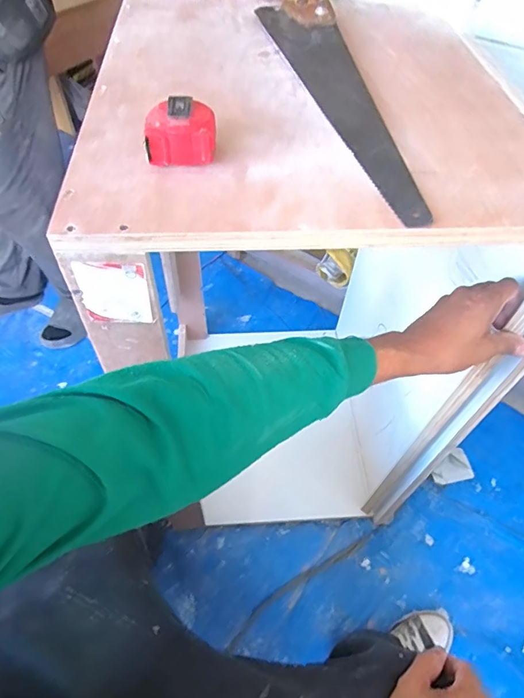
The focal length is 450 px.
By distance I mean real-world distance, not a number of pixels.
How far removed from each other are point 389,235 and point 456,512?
3.046ft

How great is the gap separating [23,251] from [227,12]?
3.030 feet

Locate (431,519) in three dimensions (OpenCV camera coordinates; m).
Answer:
(0.402, 0.404, 1.059)

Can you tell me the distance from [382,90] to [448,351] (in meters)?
0.309

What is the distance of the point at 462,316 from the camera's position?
0.456 meters

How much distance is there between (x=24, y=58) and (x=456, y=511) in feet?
4.368

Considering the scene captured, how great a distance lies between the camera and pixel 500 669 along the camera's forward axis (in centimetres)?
90.5

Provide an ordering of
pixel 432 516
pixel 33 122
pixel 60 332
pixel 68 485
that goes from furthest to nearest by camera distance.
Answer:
pixel 60 332 → pixel 432 516 → pixel 33 122 → pixel 68 485

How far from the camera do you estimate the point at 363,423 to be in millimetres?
1046

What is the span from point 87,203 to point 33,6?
680 millimetres

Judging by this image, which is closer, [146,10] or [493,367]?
[493,367]

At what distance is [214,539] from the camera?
1028mm

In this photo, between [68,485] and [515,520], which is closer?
[68,485]

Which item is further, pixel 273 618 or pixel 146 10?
pixel 273 618

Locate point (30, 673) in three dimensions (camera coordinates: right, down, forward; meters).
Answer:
(-0.230, 0.323, 0.444)

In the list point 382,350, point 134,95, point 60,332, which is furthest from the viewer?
point 60,332

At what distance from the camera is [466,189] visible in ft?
1.348

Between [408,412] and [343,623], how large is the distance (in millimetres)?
465

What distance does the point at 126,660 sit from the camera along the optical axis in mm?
457

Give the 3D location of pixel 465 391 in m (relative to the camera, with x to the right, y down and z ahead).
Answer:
(0.275, 0.058, 0.604)

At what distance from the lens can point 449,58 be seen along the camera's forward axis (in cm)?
57.5

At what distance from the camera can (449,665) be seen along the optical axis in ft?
1.559

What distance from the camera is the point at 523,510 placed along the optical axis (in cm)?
109.5
